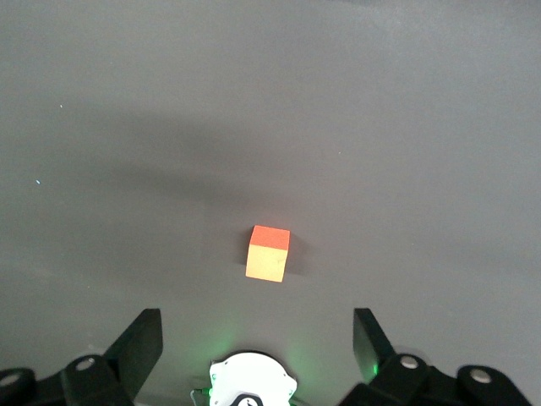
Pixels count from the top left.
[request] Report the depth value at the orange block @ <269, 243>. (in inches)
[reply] 20.1 inches
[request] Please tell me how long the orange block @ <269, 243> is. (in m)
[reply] 0.084 metres
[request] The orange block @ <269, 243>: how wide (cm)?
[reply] 5.7 centimetres
